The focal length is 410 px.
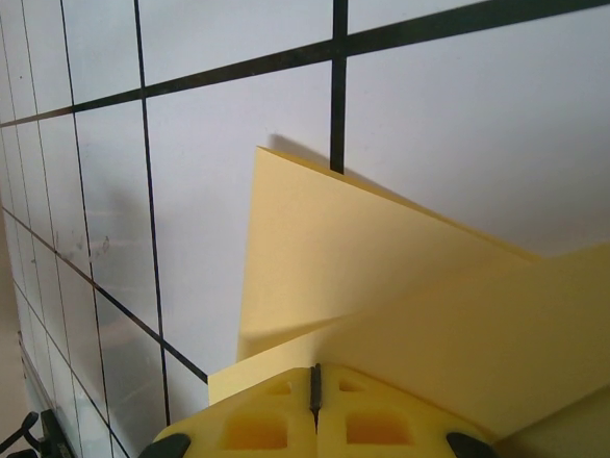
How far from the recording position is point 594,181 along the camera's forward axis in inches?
2.04

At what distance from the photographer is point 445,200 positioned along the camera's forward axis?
2.67 inches

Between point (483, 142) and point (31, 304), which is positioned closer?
point (483, 142)

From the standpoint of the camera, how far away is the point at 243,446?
0.071 meters

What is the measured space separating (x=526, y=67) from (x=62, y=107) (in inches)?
10.19

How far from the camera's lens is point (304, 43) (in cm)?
8.7

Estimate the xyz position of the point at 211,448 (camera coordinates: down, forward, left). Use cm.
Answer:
(3.3, 6.0, 1.4)

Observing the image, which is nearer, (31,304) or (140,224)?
(140,224)

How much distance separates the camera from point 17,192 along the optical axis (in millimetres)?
427

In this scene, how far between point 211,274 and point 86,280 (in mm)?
164

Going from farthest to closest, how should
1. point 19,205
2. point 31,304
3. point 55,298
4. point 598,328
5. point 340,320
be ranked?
point 31,304
point 19,205
point 55,298
point 340,320
point 598,328

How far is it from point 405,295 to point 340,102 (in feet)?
0.130

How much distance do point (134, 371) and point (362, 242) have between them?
0.174 m

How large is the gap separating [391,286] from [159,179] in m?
0.106

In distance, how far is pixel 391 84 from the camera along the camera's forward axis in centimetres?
7.3

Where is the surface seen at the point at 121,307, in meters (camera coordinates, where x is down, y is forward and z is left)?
(0.040, 0.209, 0.094)

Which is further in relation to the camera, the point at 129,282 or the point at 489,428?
the point at 129,282

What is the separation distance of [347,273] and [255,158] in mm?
38

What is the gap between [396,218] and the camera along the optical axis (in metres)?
0.074

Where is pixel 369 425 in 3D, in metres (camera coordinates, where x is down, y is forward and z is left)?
(0.034, 0.070, -0.011)

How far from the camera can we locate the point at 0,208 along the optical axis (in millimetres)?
570

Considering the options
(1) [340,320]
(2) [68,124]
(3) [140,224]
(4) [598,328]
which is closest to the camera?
(4) [598,328]

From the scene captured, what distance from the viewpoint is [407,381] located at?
7.7 cm
